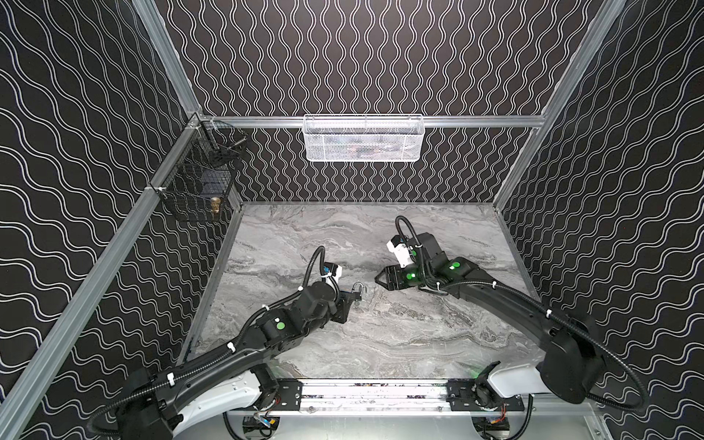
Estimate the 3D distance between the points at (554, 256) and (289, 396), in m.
0.938
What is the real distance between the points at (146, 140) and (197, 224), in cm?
32.4
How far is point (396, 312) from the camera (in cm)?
91.0
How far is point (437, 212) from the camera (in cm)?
119.4
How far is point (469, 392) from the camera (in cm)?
75.8
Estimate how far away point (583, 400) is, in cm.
42.3
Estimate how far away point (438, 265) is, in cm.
63.6
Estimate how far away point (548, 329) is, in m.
0.441
